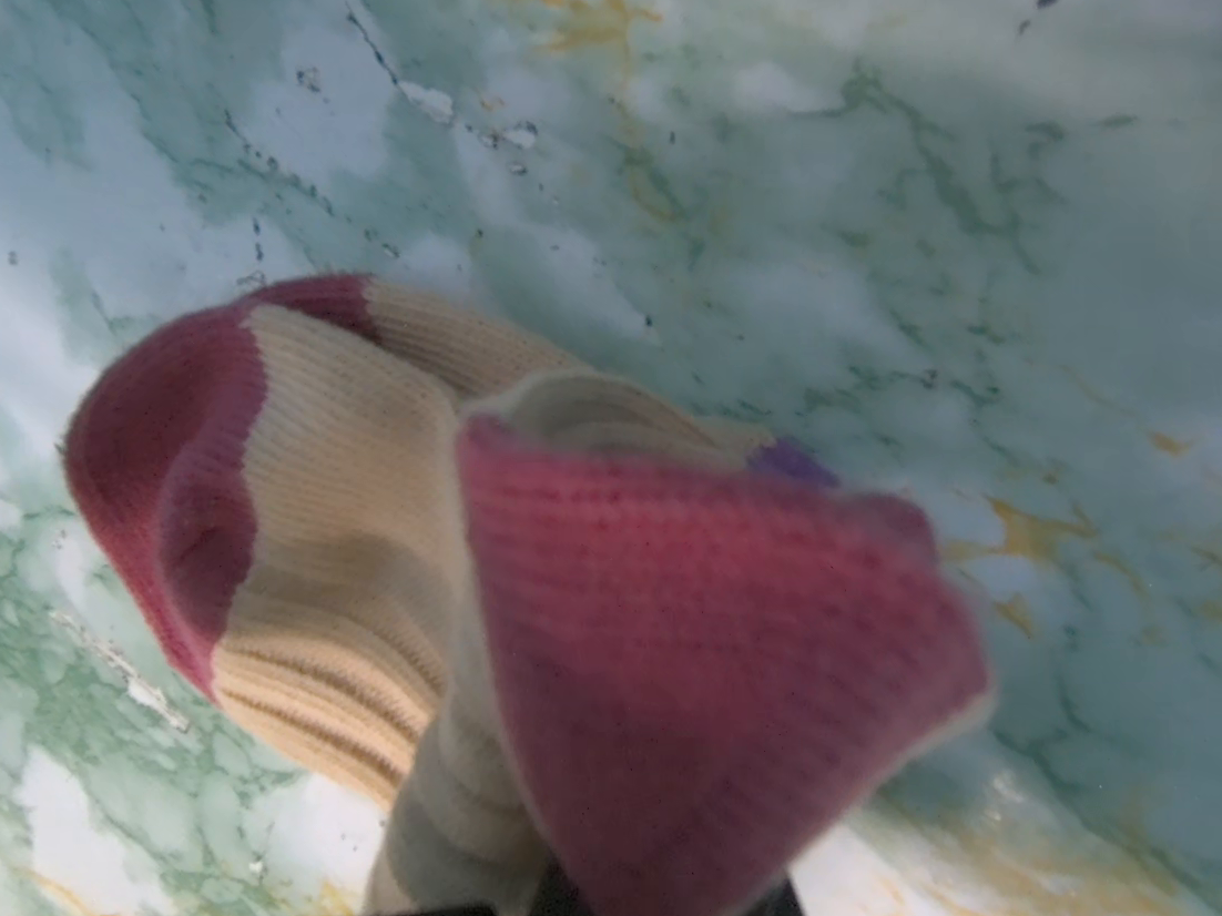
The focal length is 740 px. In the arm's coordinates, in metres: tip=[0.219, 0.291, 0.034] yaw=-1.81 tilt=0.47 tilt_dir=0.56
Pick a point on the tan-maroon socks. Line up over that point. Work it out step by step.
Tan-maroon socks: at (329, 568)
Where the gripper would land: (692, 725)
Error right in the image ≈ -0.059 m
Error up in the image ≈ 0.022 m
Image right, in the arm's axes = (cos(yaw), sin(yaw)) = (cos(-1.81), sin(-1.81)) = (-0.237, -0.972)
Image up, in the arm's axes = (-sin(yaw), cos(yaw)) = (0.972, -0.237)
Move = error right · image right + error up · image up = -0.059 · (-0.237, -0.972) + 0.022 · (0.972, -0.237) = (0.035, 0.052) m
Goal = tip + move = (0.219, 0.291) + (0.035, 0.052) = (0.254, 0.343) m
Distance to move = √(0.035² + 0.052²) = 0.063 m
Lined up before the move (within 0.02 m)? 0.063 ≥ 0.02, so no
